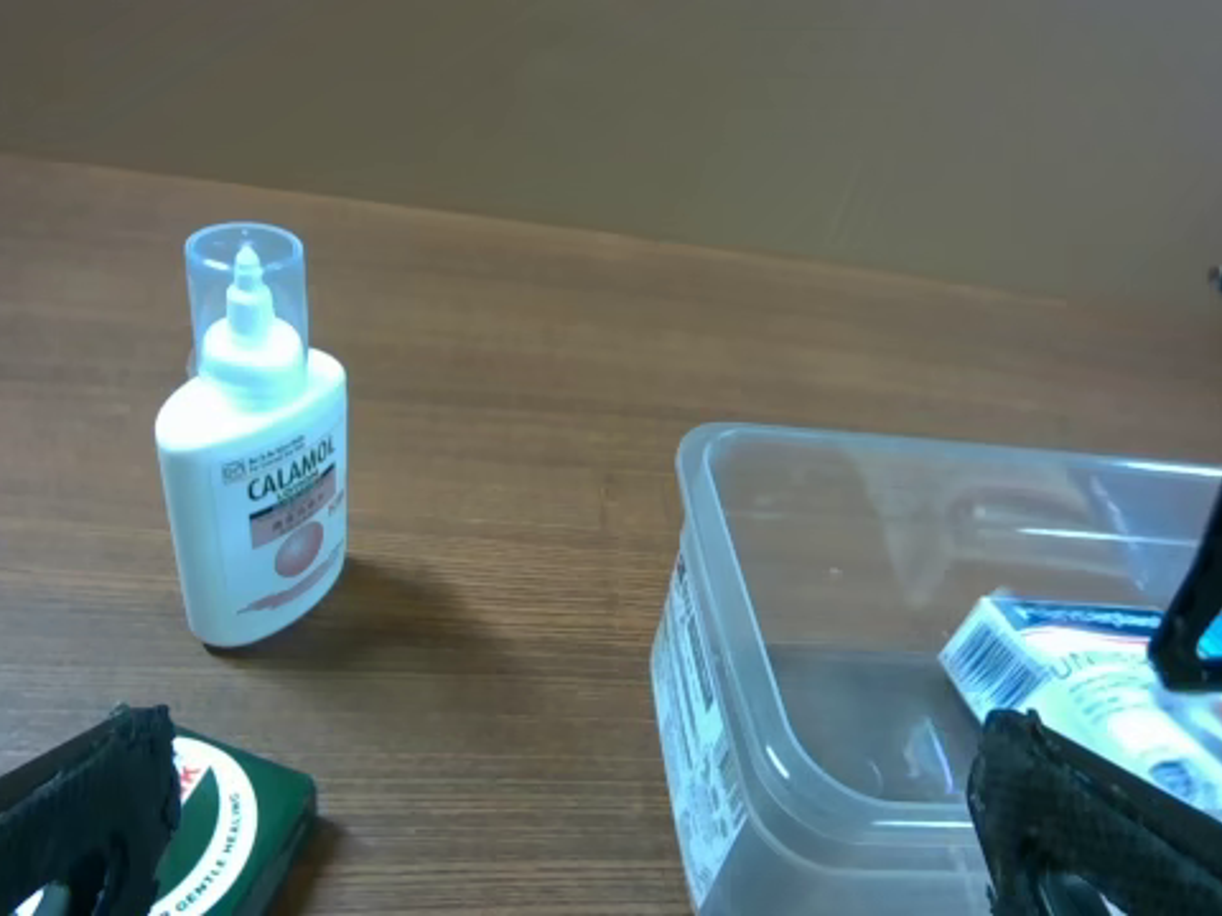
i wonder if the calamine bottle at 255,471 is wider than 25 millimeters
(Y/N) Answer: Y
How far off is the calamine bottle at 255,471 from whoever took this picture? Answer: Roughly 236 millimeters.
